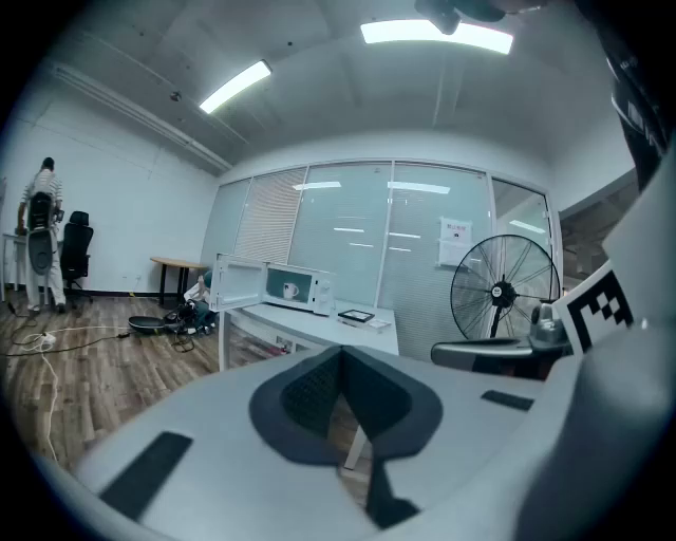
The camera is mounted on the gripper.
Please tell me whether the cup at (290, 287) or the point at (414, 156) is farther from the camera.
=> the point at (414, 156)
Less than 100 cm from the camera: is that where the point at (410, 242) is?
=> no
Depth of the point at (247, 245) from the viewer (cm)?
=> 211.0 cm
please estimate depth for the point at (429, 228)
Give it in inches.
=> 55.6 in
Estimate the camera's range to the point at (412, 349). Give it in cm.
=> 135.2 cm
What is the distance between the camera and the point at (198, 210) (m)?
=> 2.369 m
